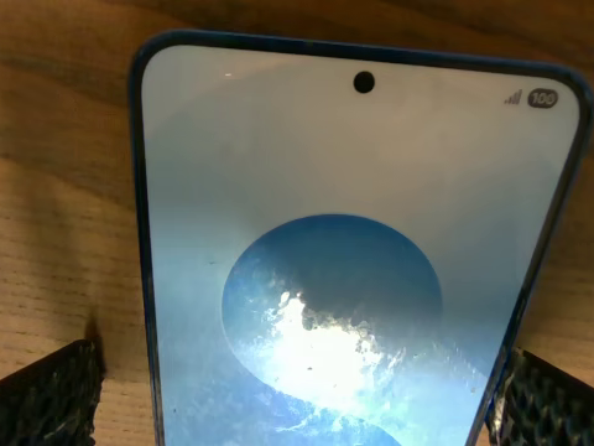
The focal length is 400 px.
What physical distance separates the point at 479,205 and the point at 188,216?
2.23 inches

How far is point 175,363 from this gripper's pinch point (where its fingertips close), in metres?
0.027

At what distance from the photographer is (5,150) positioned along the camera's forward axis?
0.248 feet

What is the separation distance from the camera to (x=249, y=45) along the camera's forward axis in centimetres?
6.8

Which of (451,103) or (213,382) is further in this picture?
(213,382)

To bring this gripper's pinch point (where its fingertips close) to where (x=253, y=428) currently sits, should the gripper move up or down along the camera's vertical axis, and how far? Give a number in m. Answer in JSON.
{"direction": "down", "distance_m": 0.018}

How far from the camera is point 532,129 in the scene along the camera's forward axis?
73mm

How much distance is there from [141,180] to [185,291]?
25 millimetres

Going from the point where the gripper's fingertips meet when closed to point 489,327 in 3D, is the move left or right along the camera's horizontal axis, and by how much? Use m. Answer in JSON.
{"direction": "right", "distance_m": 0.044}

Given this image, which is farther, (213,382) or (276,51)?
(213,382)

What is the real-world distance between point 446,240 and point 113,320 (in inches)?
2.95

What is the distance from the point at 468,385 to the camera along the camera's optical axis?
0.095 meters

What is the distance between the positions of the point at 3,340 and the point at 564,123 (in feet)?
0.420

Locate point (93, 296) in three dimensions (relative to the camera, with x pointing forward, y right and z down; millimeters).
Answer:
(89, -45, 16)

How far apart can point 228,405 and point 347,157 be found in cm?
6.7

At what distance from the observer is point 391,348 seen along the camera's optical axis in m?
0.091

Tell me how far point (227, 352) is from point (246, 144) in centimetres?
4.8

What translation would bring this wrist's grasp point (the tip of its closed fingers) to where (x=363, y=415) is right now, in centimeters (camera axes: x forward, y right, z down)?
(0.3, 1.7, 1.3)

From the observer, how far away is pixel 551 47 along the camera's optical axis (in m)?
0.068

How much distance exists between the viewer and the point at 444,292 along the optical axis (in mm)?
85

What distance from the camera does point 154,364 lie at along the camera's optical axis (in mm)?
94

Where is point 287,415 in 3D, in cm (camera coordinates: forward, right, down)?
(9.9, -0.2, 4.7)

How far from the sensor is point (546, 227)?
80 mm

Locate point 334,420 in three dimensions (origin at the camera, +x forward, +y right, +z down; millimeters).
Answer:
(99, 9, 49)
